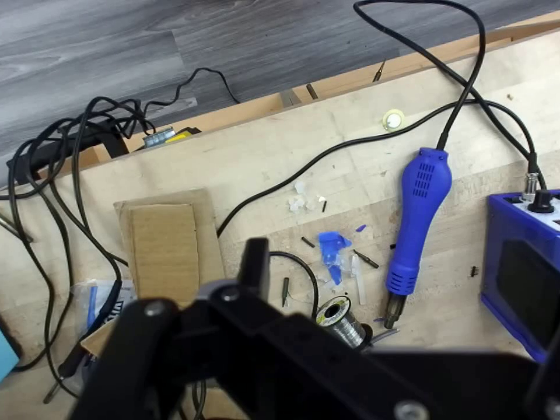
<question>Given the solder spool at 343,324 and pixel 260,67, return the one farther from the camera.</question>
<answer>My answer is pixel 260,67.</answer>
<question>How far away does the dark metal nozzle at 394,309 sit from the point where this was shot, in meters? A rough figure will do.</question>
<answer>It's roughly 0.54 m from the lens.</answer>
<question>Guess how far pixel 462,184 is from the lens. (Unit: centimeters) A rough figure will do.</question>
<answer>Roughly 52 cm.</answer>
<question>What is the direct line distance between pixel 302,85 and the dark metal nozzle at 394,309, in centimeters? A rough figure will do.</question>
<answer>Roughly 100 cm in a straight line.</answer>
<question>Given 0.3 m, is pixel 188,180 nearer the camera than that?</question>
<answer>no</answer>
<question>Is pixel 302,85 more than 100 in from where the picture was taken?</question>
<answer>no</answer>
